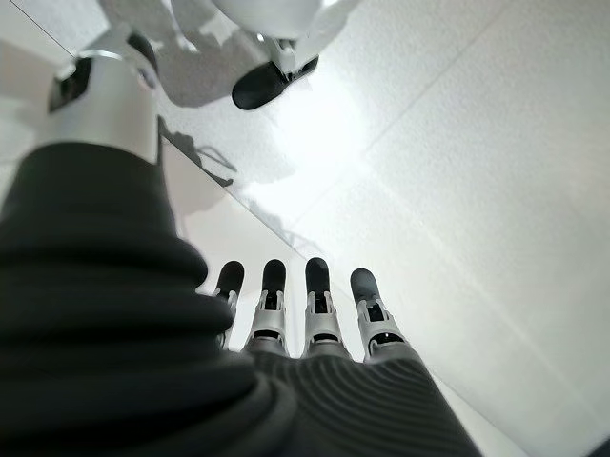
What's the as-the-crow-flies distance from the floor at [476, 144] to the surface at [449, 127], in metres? 0.07
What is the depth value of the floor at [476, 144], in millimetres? 547
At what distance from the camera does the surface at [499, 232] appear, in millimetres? 604
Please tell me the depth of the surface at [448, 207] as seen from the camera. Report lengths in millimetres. 585
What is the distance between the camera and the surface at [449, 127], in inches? 21
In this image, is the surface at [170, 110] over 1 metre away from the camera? nope
